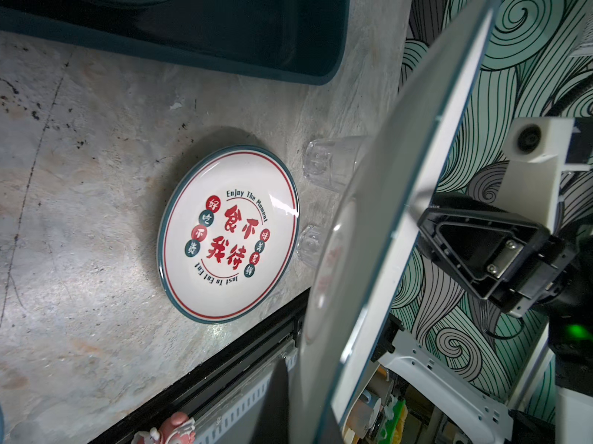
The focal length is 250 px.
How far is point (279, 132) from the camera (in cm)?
32.9
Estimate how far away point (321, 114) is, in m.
0.386
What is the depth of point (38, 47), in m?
0.156
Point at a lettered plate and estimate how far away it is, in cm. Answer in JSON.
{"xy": [227, 239], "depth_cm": 29.9}
